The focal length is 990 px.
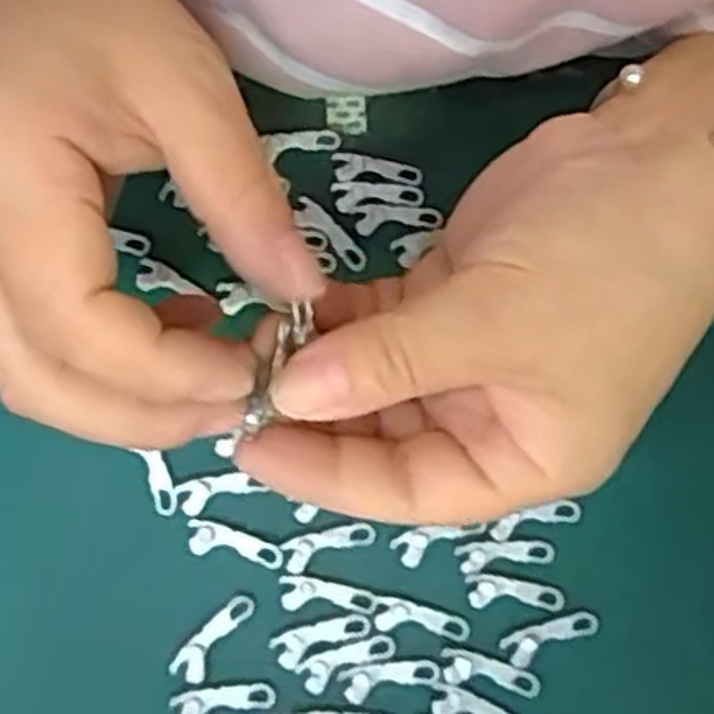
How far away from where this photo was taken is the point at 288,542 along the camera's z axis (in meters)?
0.304

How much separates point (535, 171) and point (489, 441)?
63 millimetres

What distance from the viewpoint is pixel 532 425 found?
0.728 feet

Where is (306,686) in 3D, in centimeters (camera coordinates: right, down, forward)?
(-1.5, 9.2, 30.2)

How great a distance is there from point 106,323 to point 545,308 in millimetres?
89

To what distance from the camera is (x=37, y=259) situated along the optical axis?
0.191 m

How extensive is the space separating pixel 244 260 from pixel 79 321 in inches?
1.61

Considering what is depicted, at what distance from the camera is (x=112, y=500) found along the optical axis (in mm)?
305

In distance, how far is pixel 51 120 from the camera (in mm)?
195

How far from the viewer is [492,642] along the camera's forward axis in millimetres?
306

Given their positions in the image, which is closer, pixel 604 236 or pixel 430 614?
pixel 604 236

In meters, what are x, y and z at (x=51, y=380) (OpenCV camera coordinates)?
(-0.063, 0.004, 0.206)

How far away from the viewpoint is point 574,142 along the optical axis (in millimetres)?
228

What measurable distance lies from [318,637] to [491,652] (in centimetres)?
5.0

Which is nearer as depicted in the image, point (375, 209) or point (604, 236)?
point (604, 236)

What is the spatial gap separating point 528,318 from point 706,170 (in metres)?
0.051

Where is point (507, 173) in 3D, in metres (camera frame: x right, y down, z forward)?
(0.037, -0.046, 0.241)

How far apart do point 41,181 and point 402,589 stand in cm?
17.0

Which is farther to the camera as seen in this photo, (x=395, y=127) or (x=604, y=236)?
(x=395, y=127)

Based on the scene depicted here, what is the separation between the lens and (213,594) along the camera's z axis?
30.2 cm

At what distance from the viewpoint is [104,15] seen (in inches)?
8.26
